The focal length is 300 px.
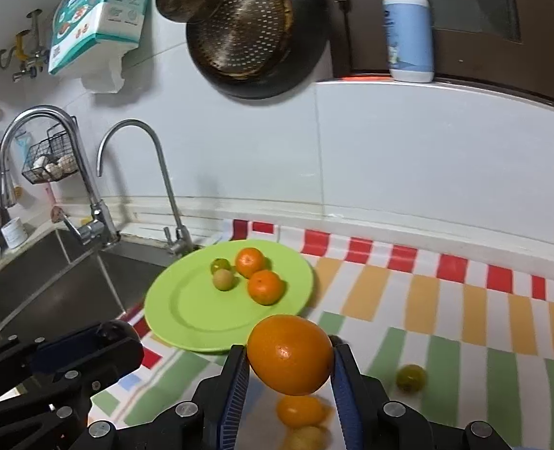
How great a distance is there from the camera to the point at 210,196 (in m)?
0.56

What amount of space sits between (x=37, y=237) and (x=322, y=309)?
0.99 m

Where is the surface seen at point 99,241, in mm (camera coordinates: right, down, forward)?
(-435, 25, 641)

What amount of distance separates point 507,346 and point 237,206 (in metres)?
0.46

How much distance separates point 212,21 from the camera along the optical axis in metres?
0.34

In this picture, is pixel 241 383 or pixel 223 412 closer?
pixel 223 412

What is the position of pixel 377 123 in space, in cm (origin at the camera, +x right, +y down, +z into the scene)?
(12.9, -13.7, 36.2)

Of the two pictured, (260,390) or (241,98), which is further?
(241,98)

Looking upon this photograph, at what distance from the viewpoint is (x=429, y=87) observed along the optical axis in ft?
1.01

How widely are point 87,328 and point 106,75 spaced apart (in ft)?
1.69

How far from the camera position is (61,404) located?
0.08 metres

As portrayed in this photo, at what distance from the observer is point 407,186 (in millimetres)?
380

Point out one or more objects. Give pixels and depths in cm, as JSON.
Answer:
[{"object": "plate", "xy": [188, 313], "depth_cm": 34.8}, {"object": "yellow fruit", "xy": [308, 441], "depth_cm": 17.5}]

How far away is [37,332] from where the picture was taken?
1.549ft

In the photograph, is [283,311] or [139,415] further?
[283,311]

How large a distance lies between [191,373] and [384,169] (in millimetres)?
347

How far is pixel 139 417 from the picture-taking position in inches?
8.66

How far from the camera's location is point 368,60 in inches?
15.13
